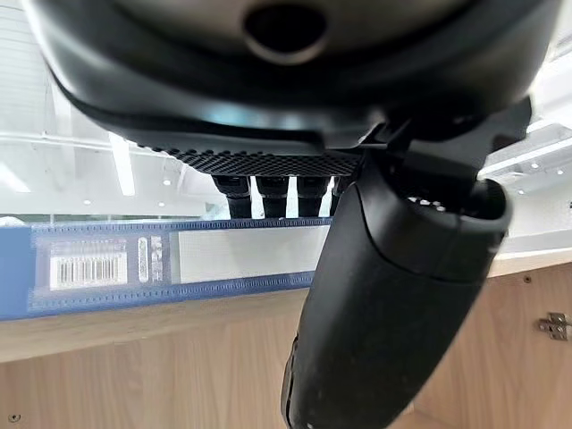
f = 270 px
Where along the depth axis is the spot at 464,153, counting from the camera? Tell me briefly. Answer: Close to 52 millimetres.
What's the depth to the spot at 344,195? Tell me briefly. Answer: Close to 65 millimetres.
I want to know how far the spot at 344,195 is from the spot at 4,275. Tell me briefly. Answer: Best guess: 127 millimetres.
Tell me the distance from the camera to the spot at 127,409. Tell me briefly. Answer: 258 millimetres or so.
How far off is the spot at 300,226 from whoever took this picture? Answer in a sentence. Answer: It's 118 millimetres away.
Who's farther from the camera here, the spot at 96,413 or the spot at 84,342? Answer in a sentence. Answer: I think the spot at 96,413.
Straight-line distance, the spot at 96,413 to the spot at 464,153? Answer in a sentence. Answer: The distance is about 345 millimetres.
